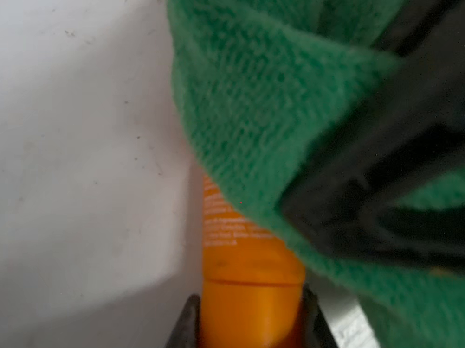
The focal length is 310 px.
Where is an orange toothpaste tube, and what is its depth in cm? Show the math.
Position in the image: (249, 329)
Edge pixels: (202, 286), (302, 289)
Apparent size = sqrt((302 - 202)^2 + (289 - 286)^2) = 100 px
Actual size: about 2.8 cm
Depth = focal length * actual size / apparent size = 310 * 2.8 / 100 = 8.7 cm
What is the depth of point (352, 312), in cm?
10.2
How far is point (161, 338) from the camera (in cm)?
9.4
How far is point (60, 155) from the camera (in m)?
0.104
